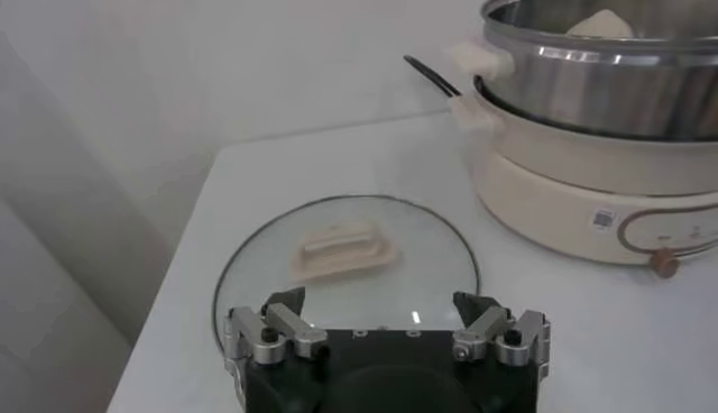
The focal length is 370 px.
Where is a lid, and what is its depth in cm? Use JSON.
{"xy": [379, 259], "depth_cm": 37.2}
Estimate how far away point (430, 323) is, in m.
0.34
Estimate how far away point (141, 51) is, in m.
0.56
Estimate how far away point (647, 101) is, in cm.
27.5
